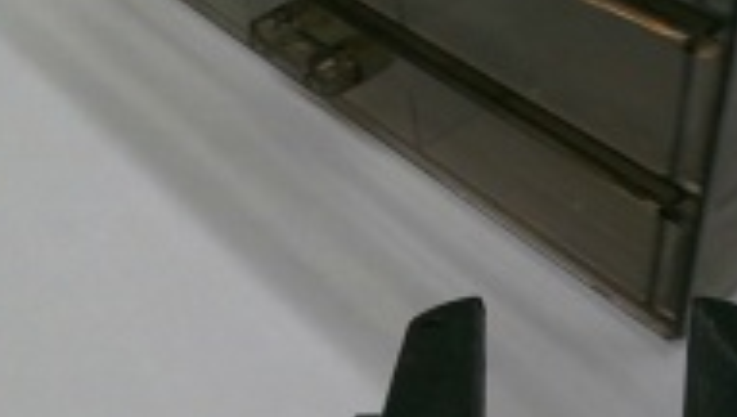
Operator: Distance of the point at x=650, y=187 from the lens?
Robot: roughly 5.6 inches
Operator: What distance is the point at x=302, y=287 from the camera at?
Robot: roughly 7.6 inches
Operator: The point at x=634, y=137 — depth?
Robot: roughly 5.5 inches
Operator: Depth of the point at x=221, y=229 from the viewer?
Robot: roughly 8.3 inches
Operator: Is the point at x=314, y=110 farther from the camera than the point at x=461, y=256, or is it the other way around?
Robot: the point at x=314, y=110
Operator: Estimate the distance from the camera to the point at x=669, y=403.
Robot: roughly 6.0 inches
